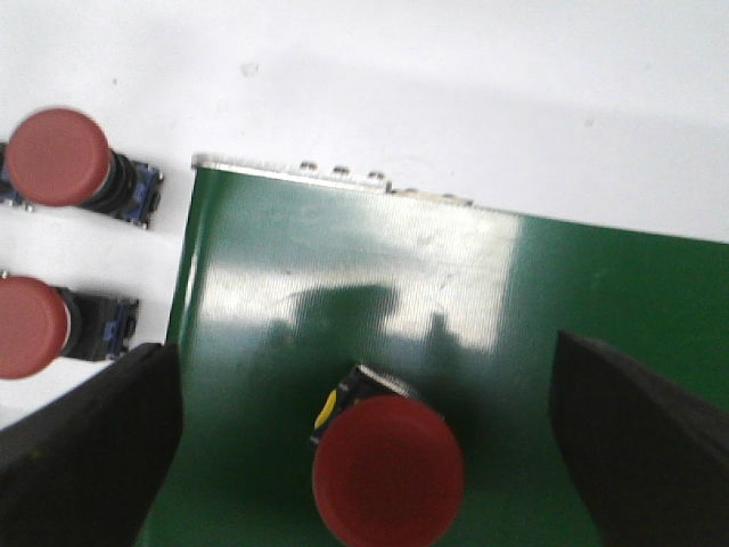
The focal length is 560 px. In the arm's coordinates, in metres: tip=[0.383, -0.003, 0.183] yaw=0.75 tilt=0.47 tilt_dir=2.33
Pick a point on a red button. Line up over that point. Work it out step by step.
Red button: at (388, 470)
Where the gripper would land: (357, 366)
Error right in the image ~ 0.008 m
Error up in the image ~ -0.020 m
Image right, in the arm's axes = (cos(yaw), sin(yaw)) = (cos(0.75), sin(0.75)) = (0.732, 0.682)
Image up, in the arm's axes = (-sin(yaw), cos(yaw)) = (-0.682, 0.732)
Move = error right * image right + error up * image up = 0.008 * (0.732, 0.682) + (-0.020) * (-0.682, 0.732) = (0.019, -0.009) m
Target = tip + move = (0.383, -0.003) + (0.019, -0.009) = (0.402, -0.012) m
Length of the move = sqrt(0.019**2 + (-0.009)**2) = 0.021 m
Lined up before the move (within 0.02 m)? 0.021 >= 0.02, so no
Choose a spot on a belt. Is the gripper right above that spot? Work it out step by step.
Belt: at (457, 296)
Where the gripper would land: (357, 366)
Error right in the image ~ 0.038 m
Error up in the image ~ 0.028 m
Image right, in the arm's axes = (cos(yaw), sin(yaw)) = (cos(0.75), sin(0.75)) = (0.732, 0.682)
Image up, in the arm's axes = (-sin(yaw), cos(yaw)) = (-0.682, 0.732)
Move = error right * image right + error up * image up = 0.038 * (0.732, 0.682) + 0.028 * (-0.682, 0.732) = (0.009, 0.046) m
Target = tip + move = (0.383, -0.003) + (0.009, 0.046) = (0.392, 0.043) m
Length of the move = sqrt(0.009**2 + 0.046**2) = 0.047 m
Lined up (within 0.02 m)? 0.047 >= 0.02, so no
